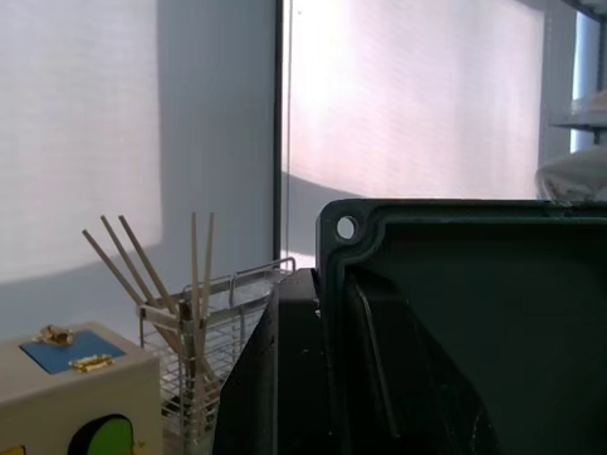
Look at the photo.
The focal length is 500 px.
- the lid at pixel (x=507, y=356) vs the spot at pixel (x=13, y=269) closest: the lid at pixel (x=507, y=356)
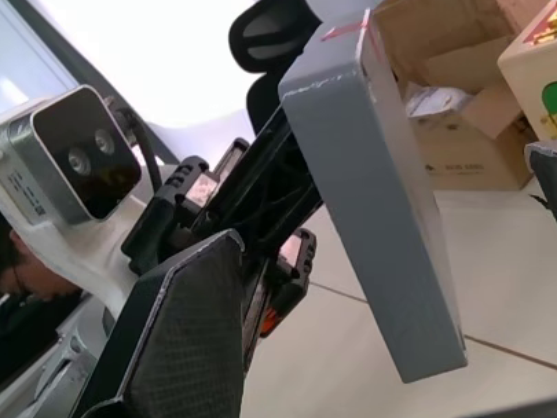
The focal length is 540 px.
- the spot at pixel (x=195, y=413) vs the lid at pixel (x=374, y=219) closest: the spot at pixel (x=195, y=413)
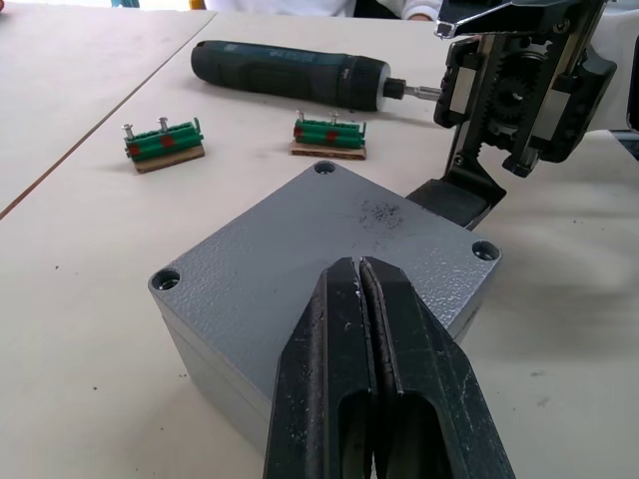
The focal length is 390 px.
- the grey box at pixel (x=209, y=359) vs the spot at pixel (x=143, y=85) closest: the grey box at pixel (x=209, y=359)
